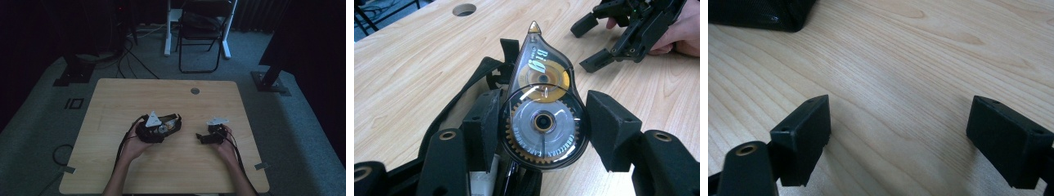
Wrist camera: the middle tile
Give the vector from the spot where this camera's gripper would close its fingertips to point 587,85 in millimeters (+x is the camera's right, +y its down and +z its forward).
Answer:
(74, -25, 133)

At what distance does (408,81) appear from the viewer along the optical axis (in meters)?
0.262

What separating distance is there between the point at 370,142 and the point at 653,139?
27.8cm

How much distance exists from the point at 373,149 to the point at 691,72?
431mm

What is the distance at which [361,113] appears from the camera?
23.4 cm

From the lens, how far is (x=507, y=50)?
0.619ft

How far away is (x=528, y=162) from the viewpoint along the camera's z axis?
0.088 meters

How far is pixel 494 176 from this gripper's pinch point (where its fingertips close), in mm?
99

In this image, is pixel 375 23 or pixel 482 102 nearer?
pixel 482 102

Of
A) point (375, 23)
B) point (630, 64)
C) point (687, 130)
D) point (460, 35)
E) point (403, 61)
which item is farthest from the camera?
point (375, 23)

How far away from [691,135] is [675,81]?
0.080m

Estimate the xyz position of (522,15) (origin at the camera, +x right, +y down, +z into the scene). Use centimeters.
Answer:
(-0.9, -16.4, 34.9)

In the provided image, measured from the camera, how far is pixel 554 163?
8.7 cm

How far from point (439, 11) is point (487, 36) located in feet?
0.471

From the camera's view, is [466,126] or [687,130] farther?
[687,130]

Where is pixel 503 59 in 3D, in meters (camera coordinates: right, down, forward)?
(-0.037, -0.062, 0.281)

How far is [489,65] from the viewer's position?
182mm

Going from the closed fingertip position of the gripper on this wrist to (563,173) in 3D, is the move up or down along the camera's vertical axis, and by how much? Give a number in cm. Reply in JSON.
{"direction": "down", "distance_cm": 7.1}

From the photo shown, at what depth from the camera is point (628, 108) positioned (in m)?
0.224

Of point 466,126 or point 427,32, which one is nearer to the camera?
point 466,126

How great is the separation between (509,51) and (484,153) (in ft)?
0.448

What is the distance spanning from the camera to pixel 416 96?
0.247 m

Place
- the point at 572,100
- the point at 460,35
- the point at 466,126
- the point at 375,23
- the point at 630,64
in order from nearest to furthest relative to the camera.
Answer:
the point at 466,126, the point at 572,100, the point at 630,64, the point at 460,35, the point at 375,23

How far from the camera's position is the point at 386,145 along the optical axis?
0.680ft

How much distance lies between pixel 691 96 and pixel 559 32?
213 mm

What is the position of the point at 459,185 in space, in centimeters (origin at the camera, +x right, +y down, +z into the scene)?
(-1.9, 2.4, 4.8)

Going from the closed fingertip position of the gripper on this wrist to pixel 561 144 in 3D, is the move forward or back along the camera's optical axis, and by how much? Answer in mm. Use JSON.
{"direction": "back", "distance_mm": 24}
